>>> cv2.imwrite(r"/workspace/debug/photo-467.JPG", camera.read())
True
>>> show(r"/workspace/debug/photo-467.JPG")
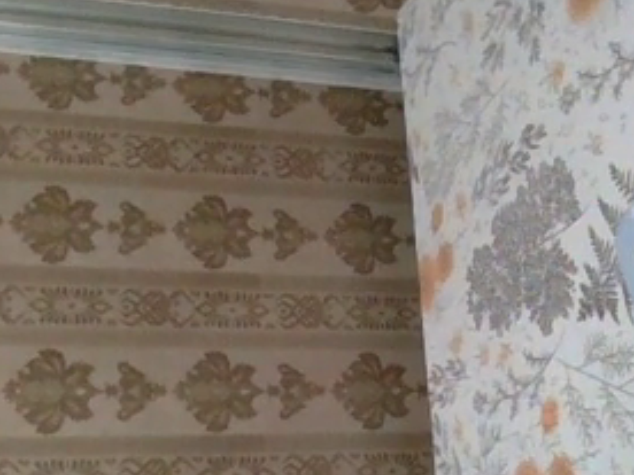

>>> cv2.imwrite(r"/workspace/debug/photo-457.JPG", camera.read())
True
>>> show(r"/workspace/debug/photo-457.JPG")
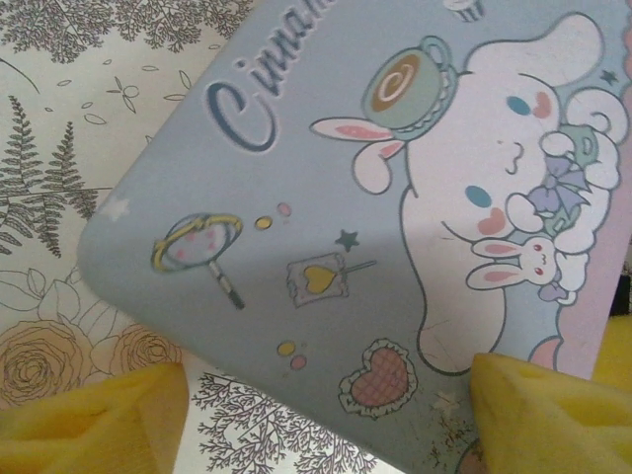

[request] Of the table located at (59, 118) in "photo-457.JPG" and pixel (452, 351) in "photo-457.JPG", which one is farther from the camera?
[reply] The table located at (59, 118) in "photo-457.JPG"
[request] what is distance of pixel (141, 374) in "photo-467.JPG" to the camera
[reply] 73.9 centimetres
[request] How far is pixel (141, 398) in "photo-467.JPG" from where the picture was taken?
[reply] 73.2 centimetres
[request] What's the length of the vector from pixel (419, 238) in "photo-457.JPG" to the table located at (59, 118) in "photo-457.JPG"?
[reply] 16.9 centimetres
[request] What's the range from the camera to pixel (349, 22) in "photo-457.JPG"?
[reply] 11.1 centimetres
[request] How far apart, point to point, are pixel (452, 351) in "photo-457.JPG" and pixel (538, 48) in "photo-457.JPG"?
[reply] 9.9 centimetres
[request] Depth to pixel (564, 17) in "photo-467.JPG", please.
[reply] 54.5 centimetres
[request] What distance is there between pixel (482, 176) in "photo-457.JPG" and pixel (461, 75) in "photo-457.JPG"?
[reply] 3.2 centimetres
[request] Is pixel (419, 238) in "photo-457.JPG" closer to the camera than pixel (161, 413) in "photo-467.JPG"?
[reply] Yes
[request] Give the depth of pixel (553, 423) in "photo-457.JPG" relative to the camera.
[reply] 6.2 centimetres
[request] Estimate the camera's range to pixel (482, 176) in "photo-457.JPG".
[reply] 10.8 centimetres
